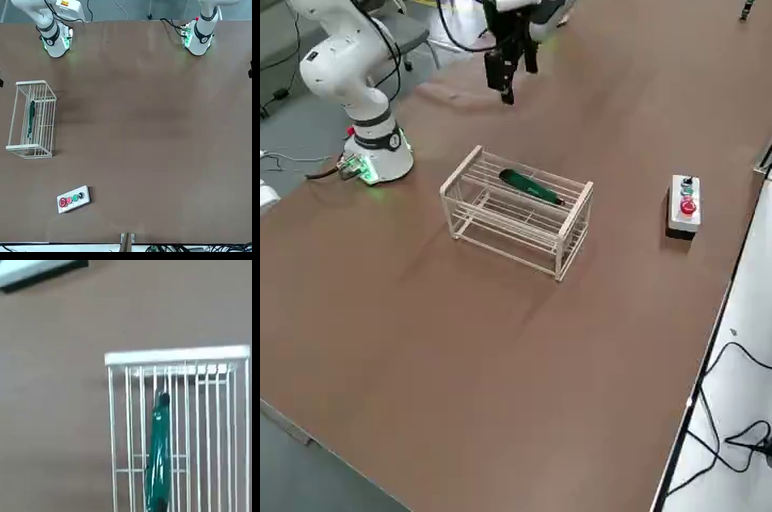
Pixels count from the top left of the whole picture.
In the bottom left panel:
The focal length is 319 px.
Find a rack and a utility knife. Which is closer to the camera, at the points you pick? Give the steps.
Rack: pixel (240, 441), depth ≈ 55.4 cm
Utility knife: pixel (159, 457), depth ≈ 43.8 cm
Compare the depths: 43.8 < 55.4
Closer: utility knife
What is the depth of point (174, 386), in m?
0.56
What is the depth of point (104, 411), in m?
0.58
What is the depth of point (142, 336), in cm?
56.3
